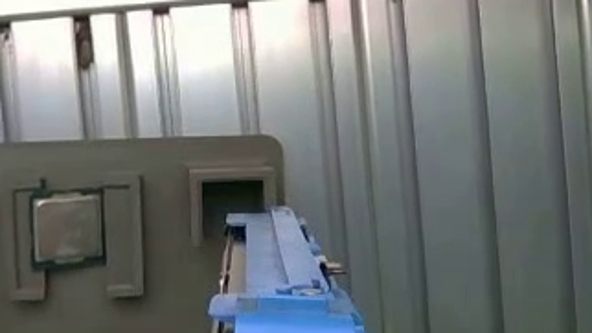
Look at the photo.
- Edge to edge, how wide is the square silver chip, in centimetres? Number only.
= 3.2
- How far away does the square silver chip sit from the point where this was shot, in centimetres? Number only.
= 35.0
